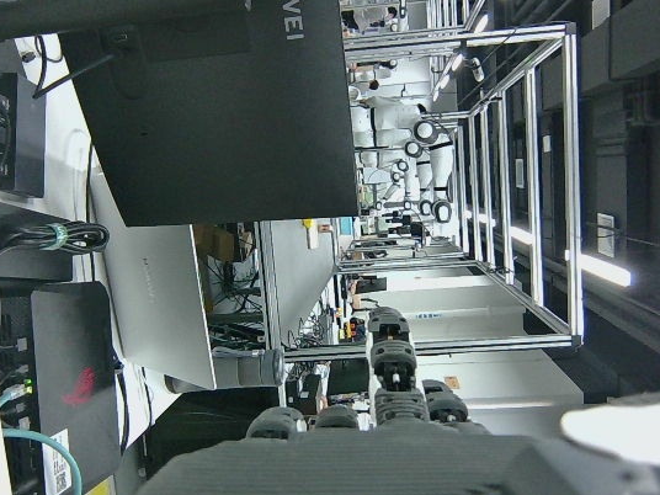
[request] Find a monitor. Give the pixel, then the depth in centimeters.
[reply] (225, 92), 65 centimetres
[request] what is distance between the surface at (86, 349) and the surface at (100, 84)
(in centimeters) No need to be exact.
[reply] around 33 centimetres
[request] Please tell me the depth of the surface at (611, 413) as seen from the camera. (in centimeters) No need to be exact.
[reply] around 9 centimetres
